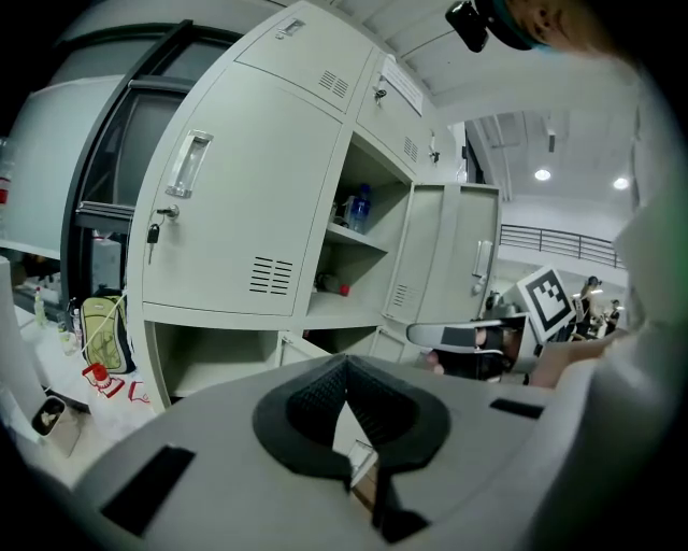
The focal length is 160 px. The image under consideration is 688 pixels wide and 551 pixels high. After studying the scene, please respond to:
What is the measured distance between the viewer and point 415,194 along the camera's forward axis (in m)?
0.457

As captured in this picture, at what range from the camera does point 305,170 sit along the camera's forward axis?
10.40 inches

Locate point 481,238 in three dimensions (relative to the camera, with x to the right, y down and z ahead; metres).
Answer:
(0.349, -0.094, 0.346)

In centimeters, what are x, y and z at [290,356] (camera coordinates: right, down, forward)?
(-11.3, 16.8, 30.3)

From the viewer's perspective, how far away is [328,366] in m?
0.091

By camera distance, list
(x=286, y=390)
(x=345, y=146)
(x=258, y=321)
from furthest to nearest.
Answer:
(x=345, y=146) → (x=258, y=321) → (x=286, y=390)

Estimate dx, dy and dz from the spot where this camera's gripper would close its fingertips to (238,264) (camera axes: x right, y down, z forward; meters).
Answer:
(-0.180, -0.070, 0.123)

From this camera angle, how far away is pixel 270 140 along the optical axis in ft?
0.707

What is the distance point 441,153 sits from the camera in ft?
1.783

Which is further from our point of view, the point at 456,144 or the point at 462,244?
the point at 456,144

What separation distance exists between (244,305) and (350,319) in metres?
0.244

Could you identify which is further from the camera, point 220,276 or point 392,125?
point 392,125

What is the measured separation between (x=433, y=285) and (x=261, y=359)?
57.3 centimetres

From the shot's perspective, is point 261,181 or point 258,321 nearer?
point 261,181

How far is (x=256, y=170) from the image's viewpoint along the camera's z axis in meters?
0.217

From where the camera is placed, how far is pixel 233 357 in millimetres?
426

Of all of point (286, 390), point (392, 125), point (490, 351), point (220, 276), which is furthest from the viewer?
point (392, 125)

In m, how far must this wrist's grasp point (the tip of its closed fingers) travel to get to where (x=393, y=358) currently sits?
0.398

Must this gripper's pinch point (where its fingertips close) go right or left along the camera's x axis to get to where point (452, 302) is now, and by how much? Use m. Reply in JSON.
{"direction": "right", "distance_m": 0.268}

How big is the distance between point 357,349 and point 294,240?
453 millimetres

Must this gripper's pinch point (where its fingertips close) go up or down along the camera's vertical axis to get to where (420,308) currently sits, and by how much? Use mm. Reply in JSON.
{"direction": "down", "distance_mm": 38}

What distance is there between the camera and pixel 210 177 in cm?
18.0

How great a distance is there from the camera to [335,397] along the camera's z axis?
0.289 ft

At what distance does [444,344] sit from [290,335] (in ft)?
0.888

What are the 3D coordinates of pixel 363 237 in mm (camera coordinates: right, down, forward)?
(50, -105, 447)

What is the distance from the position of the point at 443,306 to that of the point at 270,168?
0.490m

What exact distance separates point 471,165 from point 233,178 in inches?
235.05
